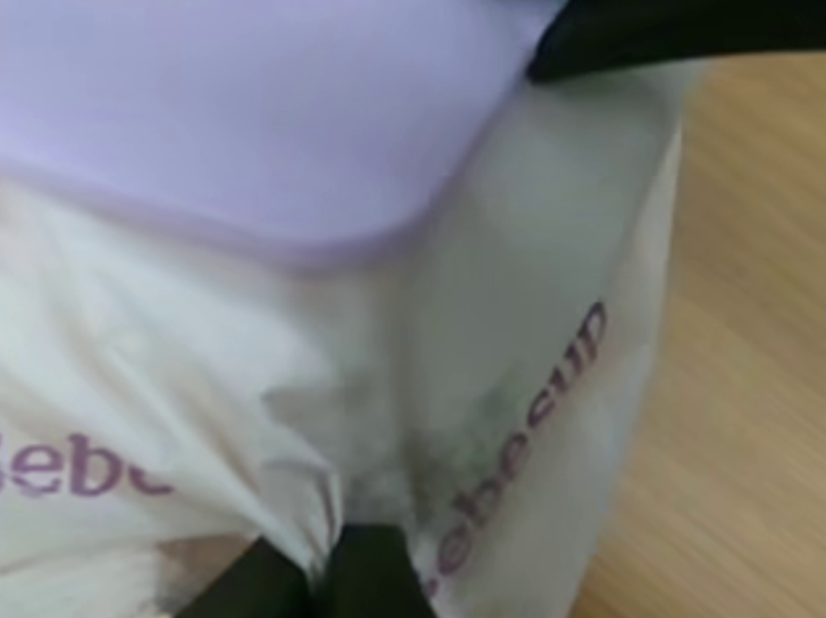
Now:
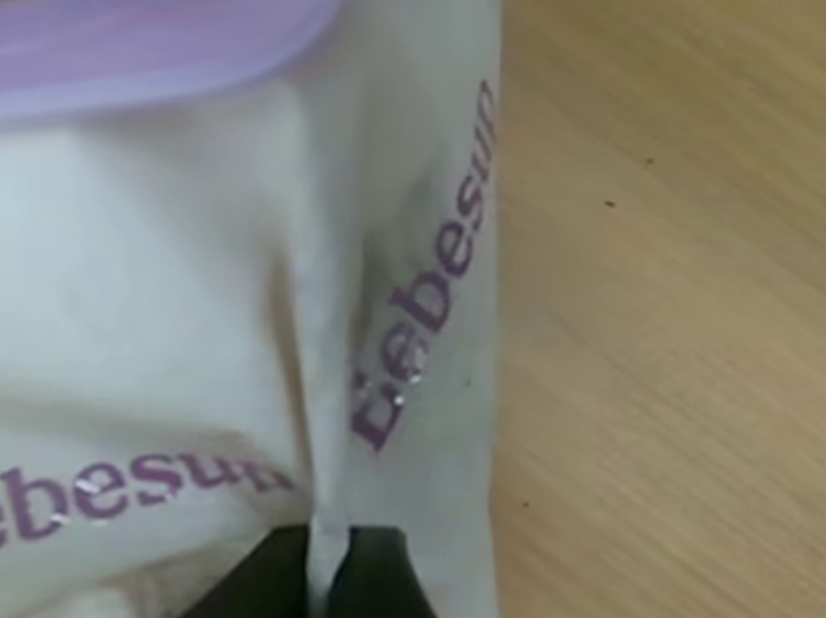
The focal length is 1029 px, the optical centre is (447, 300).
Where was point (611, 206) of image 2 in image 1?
hidden
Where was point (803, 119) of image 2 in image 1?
[764, 192]
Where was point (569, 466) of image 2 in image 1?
hidden
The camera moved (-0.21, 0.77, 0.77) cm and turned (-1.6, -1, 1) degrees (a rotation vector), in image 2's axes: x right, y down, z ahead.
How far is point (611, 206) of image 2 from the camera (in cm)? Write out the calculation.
Match in image 1: hidden, so can't triangulate
Estimated depth ~ 21.2 cm
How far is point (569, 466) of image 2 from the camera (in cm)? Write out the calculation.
Match in image 1: hidden, so can't triangulate
Estimated depth ~ 18.4 cm
